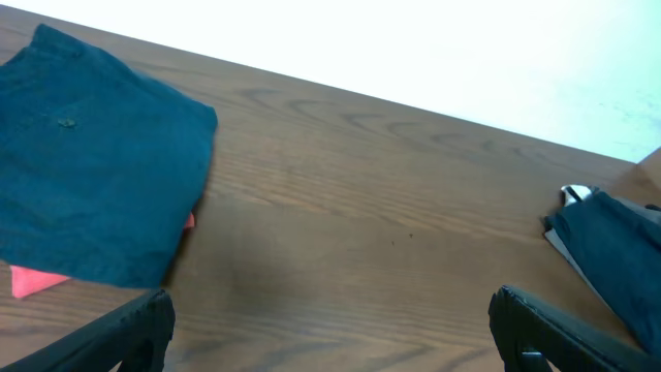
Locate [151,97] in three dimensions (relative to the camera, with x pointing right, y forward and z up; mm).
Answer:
(-235, 431, 115)

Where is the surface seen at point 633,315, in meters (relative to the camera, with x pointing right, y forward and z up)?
(0.479, 0.530, -0.206)

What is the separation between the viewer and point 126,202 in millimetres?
334

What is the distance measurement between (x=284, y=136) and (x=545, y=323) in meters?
0.54

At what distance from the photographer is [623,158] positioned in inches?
37.01

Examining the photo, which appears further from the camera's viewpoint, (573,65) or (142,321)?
(573,65)

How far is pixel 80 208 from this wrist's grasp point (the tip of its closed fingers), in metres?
0.32

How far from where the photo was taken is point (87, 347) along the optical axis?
6.3cm

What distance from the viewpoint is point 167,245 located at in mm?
342

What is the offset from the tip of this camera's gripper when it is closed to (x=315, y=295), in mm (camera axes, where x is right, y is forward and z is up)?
(-20, 312, -98)

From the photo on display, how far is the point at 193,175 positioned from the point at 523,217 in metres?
0.58

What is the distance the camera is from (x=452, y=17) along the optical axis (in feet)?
2.08

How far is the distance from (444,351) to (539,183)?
495 mm

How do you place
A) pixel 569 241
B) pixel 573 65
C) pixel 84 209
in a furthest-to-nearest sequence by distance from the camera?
pixel 573 65 → pixel 569 241 → pixel 84 209

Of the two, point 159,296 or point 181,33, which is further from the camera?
point 181,33

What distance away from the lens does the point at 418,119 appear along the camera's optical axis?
75.3 centimetres

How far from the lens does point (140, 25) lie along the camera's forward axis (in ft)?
2.03

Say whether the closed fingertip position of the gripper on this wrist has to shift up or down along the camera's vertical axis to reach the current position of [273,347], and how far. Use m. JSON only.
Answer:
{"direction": "down", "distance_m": 0.137}

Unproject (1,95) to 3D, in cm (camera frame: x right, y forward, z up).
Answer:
(-35.1, 35.2, 9.6)

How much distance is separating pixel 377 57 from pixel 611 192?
0.66m

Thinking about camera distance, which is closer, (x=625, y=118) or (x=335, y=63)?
(x=335, y=63)

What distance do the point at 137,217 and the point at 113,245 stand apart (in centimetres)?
3.3

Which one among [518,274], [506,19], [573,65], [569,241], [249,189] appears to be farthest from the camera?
[573,65]

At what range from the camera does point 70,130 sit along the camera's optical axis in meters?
0.35

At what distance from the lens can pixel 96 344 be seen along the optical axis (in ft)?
0.21

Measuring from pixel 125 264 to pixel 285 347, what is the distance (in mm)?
182

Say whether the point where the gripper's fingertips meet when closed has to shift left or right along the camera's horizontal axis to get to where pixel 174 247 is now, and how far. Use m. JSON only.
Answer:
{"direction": "left", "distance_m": 0.165}
